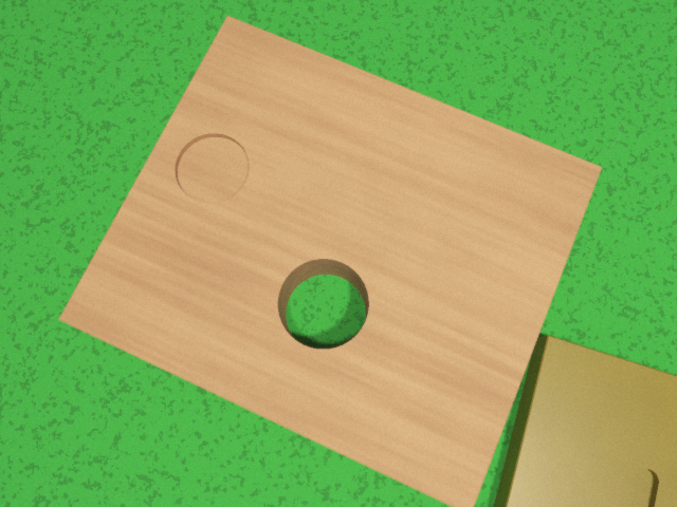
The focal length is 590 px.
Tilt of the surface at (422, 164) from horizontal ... 0 deg
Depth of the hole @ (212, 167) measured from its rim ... 0.4 cm
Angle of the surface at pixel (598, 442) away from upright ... 90 deg
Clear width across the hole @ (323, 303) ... 3.6 cm
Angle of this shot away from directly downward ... 13 deg
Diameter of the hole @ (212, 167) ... 3.1 cm
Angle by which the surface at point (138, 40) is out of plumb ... 90 deg
